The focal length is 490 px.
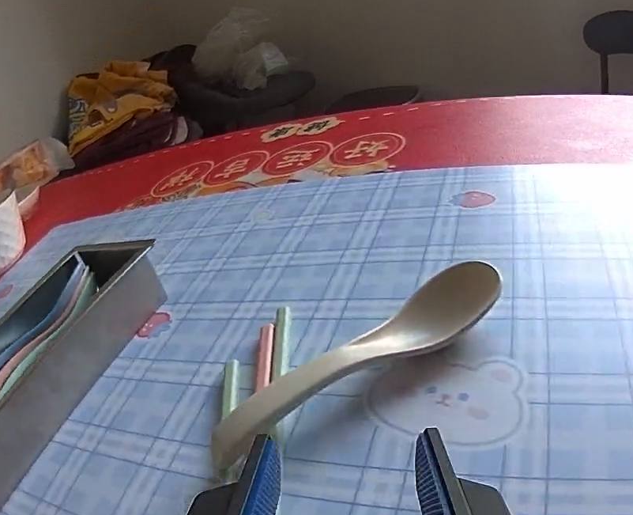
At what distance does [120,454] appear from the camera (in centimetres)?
20.5

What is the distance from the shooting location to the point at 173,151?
0.671 m

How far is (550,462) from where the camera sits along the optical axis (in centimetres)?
14.5

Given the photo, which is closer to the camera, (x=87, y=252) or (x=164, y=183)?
(x=87, y=252)

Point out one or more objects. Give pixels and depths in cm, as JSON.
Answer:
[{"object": "blue plaid mat", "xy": [629, 362], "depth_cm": 16.9}, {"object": "long steel tray", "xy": [36, 394], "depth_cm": 21.7}, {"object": "grey spoon", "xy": [392, 338], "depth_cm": 20.1}, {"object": "table", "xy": [510, 125], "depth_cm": 42.2}]

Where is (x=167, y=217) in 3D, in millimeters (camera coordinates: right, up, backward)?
(-138, 40, -443)

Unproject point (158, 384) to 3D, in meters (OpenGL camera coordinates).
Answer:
(-0.084, -0.064, -0.241)

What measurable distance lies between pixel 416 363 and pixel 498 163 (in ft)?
0.714

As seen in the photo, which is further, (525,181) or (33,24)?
(33,24)

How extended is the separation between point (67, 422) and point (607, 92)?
1.223 meters

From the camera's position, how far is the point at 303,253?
1.022 feet

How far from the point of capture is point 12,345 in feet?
0.906

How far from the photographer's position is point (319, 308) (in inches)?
10.20

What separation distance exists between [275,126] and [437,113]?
0.691 feet

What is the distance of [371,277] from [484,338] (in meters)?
0.082

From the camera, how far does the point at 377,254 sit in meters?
0.289

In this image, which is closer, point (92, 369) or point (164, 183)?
point (92, 369)

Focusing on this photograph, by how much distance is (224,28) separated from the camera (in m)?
1.068
